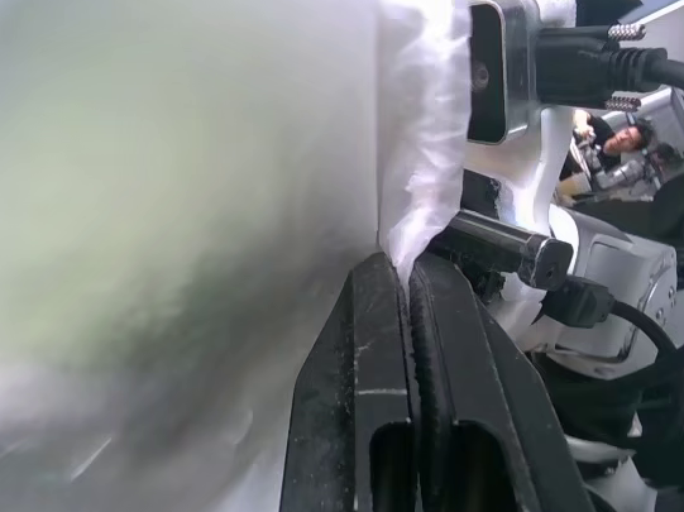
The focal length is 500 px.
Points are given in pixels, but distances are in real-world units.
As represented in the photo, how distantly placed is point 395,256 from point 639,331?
5.98 inches

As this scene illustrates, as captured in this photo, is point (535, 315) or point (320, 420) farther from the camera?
point (535, 315)

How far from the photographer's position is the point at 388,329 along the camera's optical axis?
69mm

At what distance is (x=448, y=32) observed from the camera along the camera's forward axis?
8.6 centimetres

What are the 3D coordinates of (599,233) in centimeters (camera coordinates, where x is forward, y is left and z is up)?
(18.0, -9.5, 0.8)

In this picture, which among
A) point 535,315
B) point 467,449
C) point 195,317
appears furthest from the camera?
point 535,315

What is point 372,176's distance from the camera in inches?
3.52

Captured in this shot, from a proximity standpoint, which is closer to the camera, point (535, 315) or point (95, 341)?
point (95, 341)

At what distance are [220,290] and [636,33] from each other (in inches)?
3.96

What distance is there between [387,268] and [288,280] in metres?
0.02

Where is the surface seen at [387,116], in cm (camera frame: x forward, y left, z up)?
(8.8, -0.8, 2.5)

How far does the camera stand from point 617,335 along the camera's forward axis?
0.19 metres

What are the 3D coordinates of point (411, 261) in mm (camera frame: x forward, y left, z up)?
(83, -12, -1)

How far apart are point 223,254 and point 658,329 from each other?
0.17 m

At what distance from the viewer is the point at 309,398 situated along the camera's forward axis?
6.4 centimetres

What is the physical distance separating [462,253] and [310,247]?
0.04m

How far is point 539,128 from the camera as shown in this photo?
12.7cm

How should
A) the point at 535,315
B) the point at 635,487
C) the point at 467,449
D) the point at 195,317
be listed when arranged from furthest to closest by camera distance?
the point at 635,487
the point at 535,315
the point at 195,317
the point at 467,449

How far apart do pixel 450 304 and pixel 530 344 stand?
0.12 meters

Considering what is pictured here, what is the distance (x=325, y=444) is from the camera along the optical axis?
0.06 metres

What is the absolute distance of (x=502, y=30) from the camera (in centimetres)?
10.9

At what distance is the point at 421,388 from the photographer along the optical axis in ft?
0.21

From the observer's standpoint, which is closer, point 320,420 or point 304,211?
point 320,420
